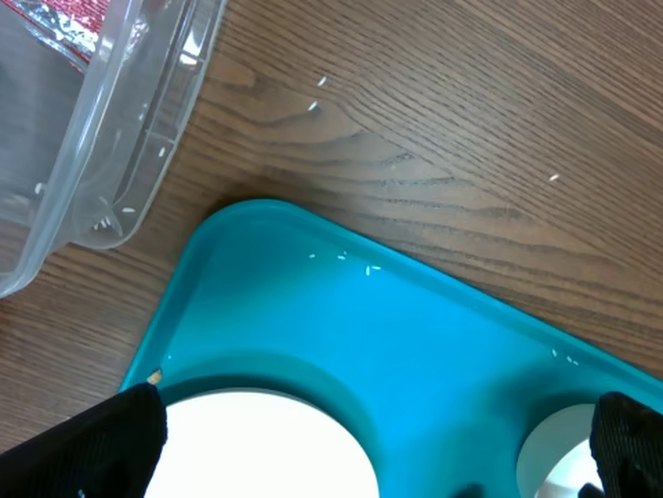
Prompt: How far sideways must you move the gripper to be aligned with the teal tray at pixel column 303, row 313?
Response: About 4.9 centimetres left.

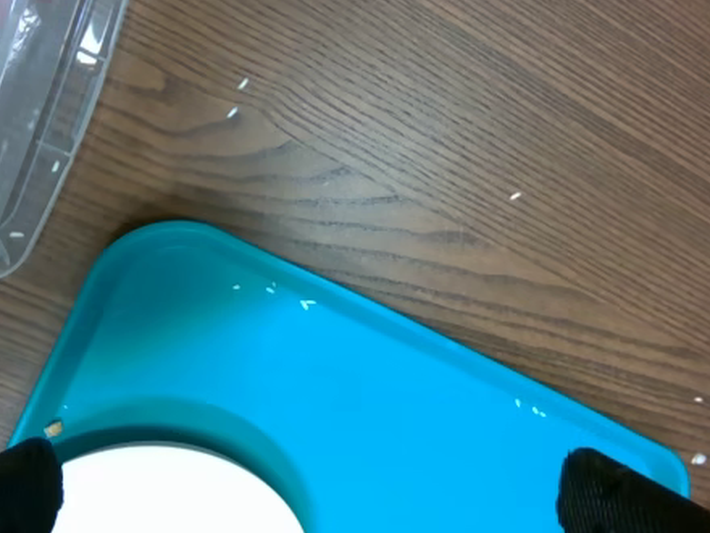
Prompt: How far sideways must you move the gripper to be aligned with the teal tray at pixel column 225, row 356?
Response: About 4.7 centimetres left.

